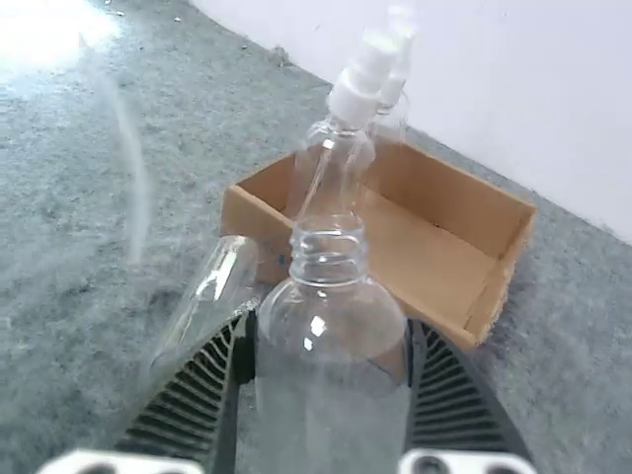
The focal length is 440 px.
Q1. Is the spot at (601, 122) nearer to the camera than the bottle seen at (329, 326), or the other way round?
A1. bottle seen at (329, 326)

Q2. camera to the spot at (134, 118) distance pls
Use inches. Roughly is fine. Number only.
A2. 16

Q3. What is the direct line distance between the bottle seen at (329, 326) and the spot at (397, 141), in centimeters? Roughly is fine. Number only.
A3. 26

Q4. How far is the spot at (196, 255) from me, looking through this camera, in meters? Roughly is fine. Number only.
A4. 0.29

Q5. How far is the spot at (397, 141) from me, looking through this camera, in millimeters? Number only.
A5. 358

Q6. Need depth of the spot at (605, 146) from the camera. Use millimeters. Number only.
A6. 430

